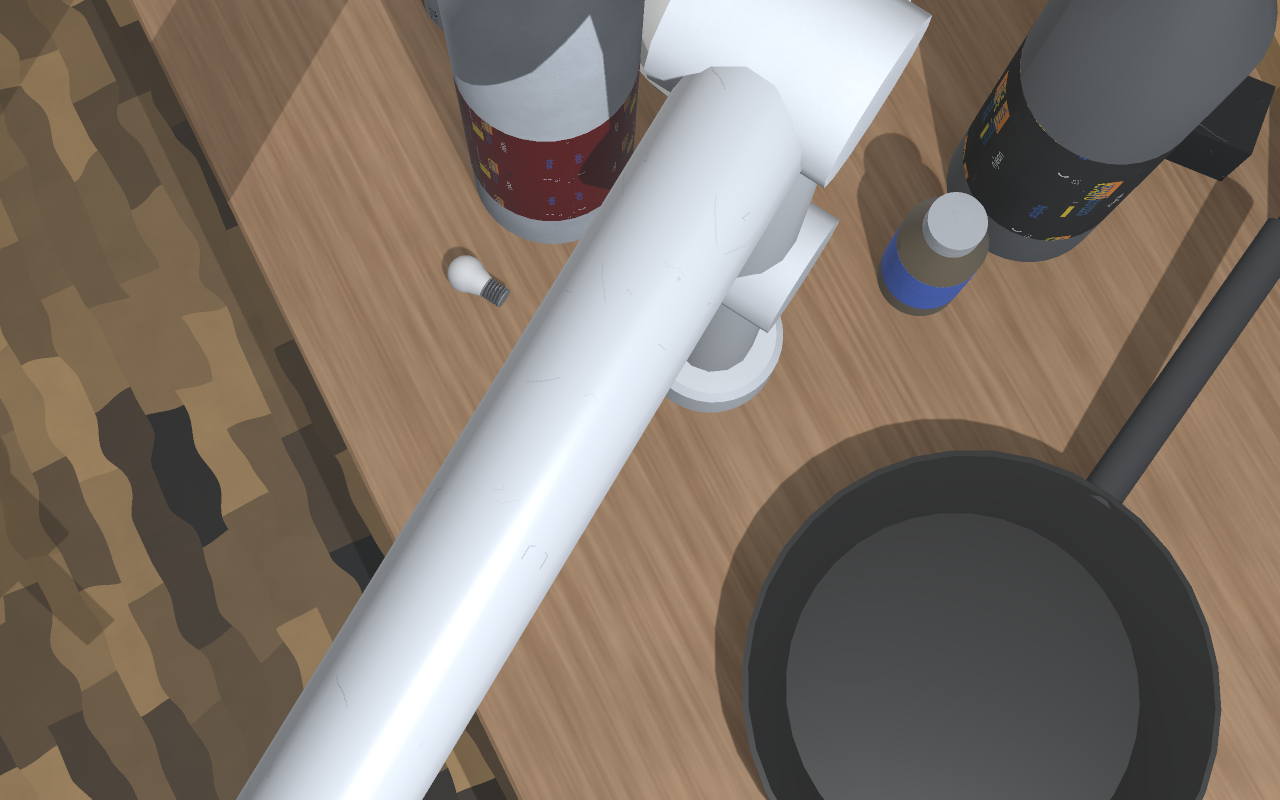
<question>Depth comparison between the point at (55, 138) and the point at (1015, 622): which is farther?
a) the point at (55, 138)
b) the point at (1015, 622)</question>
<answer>a) the point at (55, 138)</answer>
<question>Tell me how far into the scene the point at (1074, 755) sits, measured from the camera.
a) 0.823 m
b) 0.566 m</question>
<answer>a) 0.823 m</answer>
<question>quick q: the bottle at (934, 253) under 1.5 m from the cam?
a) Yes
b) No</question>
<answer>a) Yes</answer>
